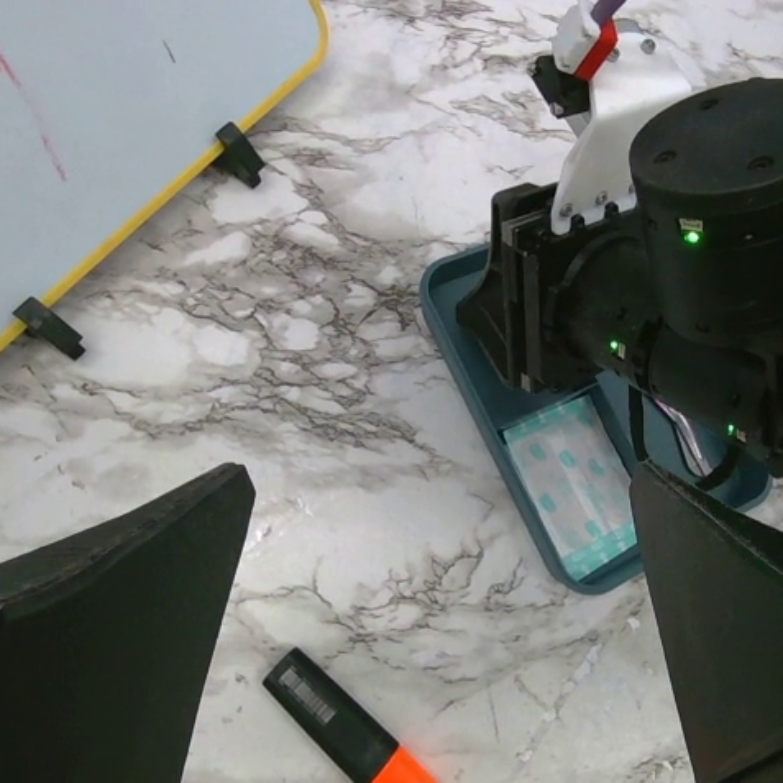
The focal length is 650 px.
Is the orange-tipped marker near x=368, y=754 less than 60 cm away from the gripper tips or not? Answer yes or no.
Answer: Yes
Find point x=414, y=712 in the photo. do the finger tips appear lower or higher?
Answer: Higher
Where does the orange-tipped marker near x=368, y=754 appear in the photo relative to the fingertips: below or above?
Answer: Below
